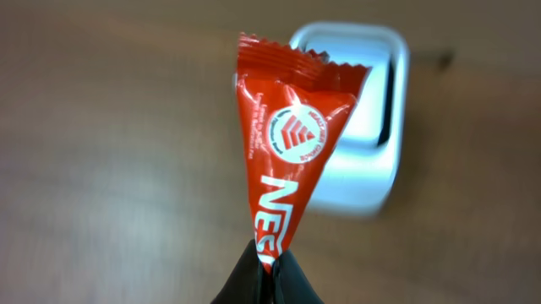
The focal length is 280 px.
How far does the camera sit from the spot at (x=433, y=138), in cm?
26.6 cm
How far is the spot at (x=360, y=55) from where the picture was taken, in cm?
20.6 cm
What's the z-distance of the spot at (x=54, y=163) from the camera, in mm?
282 mm
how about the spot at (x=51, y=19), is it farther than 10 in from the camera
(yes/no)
Yes
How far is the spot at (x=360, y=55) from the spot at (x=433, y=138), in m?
0.125 m
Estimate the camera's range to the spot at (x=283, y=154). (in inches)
2.8 in
